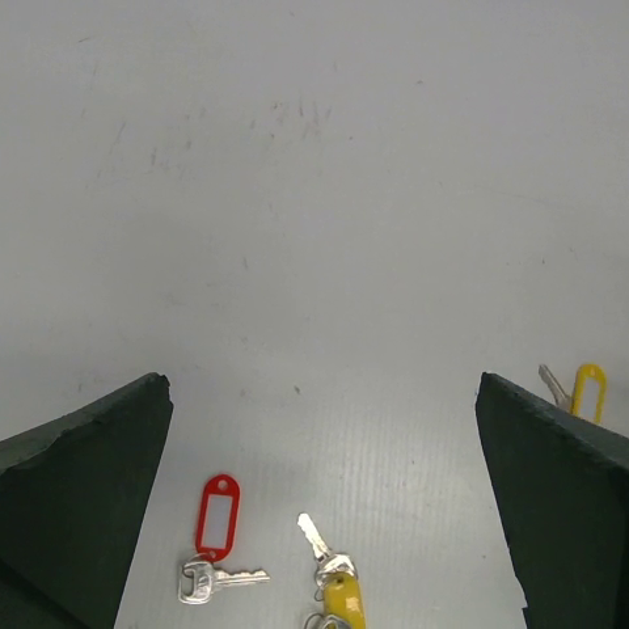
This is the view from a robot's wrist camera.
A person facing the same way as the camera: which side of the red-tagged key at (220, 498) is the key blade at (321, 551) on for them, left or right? right
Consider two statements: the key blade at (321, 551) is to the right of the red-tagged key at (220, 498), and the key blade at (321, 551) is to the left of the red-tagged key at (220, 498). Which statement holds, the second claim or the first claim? the first claim
